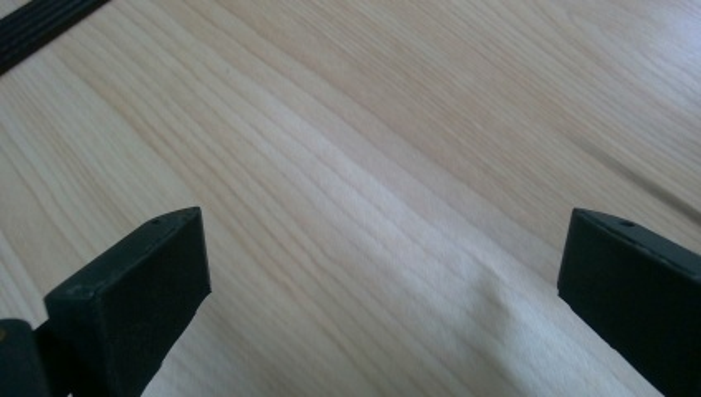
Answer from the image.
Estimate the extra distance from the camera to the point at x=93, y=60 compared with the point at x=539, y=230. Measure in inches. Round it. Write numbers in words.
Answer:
two inches
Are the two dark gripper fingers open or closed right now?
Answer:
Open, spread wide apart
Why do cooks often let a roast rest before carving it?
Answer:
Resting helps the meat hold on to its juices, so less runs out when it's cut.
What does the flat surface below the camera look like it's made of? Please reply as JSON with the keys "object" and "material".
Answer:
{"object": "flat surface", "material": "wood or wood-effect laminate"}
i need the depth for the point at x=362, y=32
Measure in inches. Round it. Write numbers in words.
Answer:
seven inches
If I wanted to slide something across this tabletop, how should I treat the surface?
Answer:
Lift things rather than dragging them, so the surface doesn't get scratched.
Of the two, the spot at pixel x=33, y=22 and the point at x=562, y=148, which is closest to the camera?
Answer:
the point at x=562, y=148
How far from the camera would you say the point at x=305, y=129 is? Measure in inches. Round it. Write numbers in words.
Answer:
six inches
